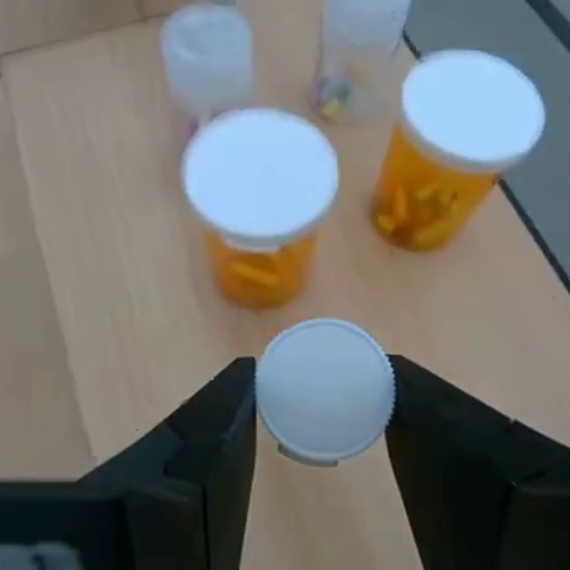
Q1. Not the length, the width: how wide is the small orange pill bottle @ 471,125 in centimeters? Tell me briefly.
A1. Approximately 4.1 centimetres.

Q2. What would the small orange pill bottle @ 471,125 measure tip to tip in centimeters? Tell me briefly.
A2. Best guess, 7.4 centimetres.

